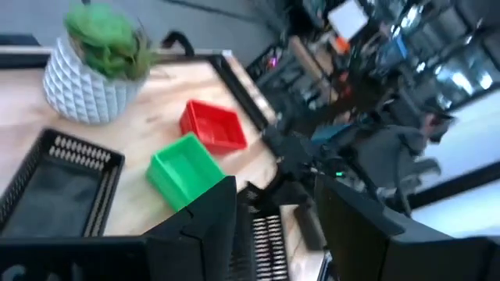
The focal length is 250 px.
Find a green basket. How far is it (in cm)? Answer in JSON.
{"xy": [184, 172], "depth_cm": 54.1}
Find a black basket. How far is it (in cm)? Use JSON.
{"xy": [56, 199], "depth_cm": 35.9}
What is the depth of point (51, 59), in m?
0.385
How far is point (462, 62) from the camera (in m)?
3.958
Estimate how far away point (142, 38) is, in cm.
41.9
